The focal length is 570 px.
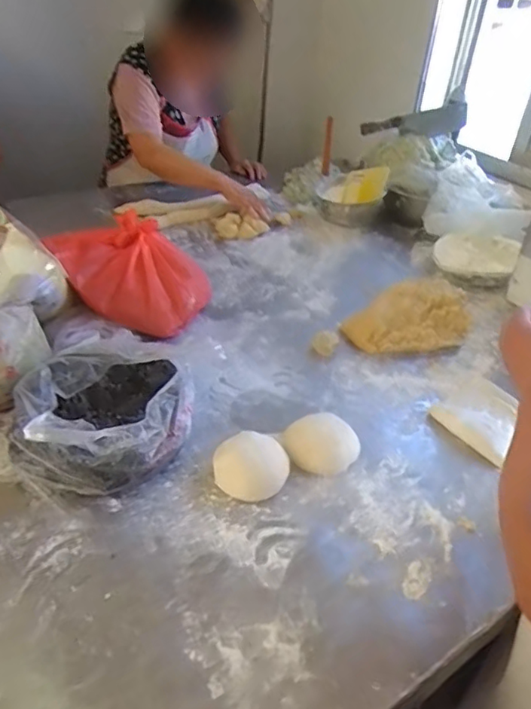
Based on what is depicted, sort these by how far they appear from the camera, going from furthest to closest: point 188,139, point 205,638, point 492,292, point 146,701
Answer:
point 188,139 → point 492,292 → point 205,638 → point 146,701

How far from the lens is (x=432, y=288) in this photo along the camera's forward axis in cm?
110.7

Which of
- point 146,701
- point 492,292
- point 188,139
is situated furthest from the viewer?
point 188,139

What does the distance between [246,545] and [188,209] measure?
104.3 cm

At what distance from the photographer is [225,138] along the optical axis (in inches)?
71.40

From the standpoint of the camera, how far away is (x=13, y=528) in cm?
70.7

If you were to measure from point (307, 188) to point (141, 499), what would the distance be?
114.0 centimetres

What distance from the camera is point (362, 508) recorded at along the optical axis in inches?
29.90

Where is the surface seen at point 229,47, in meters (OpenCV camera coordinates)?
(-0.090, -0.772, 1.412)

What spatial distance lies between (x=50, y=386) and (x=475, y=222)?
103.7 centimetres

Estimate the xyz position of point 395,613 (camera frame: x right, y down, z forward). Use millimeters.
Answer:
(146, 290, 643)

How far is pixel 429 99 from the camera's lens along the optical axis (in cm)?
171.9

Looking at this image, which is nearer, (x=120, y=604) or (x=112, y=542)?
(x=120, y=604)

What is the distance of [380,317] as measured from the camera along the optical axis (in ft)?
3.50

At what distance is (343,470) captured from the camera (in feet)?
2.65

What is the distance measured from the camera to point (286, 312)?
1.16 metres

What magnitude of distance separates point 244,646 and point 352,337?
1.936ft

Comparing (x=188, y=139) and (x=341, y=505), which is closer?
(x=341, y=505)

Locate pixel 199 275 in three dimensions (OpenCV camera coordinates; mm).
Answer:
(-124, -150, 1077)

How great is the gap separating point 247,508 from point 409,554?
0.21 m

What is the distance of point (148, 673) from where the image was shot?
575mm

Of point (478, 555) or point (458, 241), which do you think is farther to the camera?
point (458, 241)

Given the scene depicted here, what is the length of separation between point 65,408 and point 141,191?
40.36 inches
